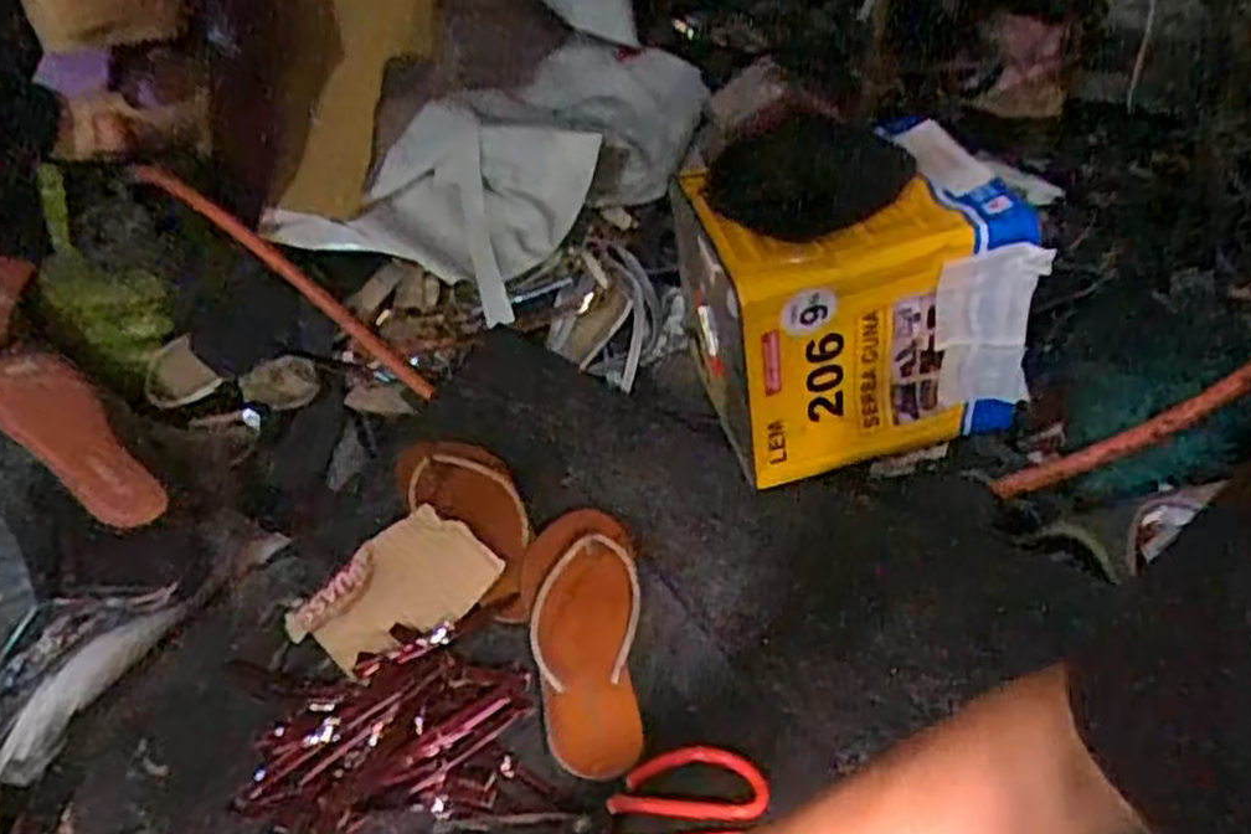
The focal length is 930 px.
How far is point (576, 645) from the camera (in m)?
0.721
